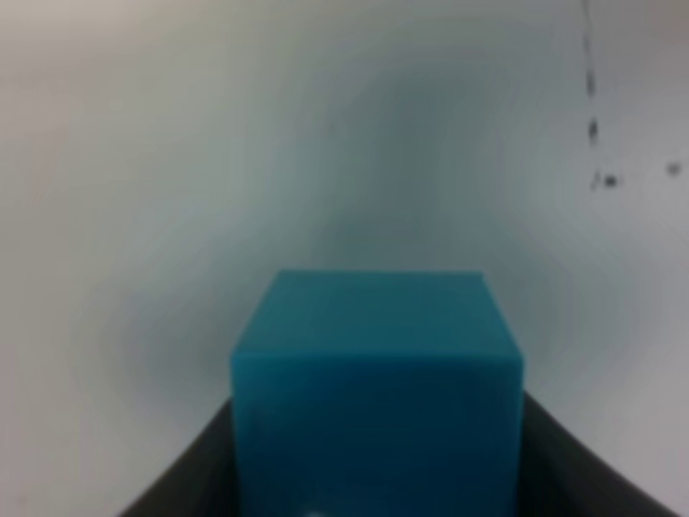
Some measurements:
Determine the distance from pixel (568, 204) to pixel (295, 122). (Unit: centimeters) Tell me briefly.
About 8.4 centimetres apart.
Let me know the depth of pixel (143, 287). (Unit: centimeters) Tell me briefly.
About 17.4 centimetres.
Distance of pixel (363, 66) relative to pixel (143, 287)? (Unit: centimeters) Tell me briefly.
About 8.1 centimetres.
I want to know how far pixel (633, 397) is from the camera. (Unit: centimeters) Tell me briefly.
It's about 22.6 centimetres away.
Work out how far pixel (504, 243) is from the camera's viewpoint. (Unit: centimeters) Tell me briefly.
The camera is 19.2 centimetres from pixel (504, 243).
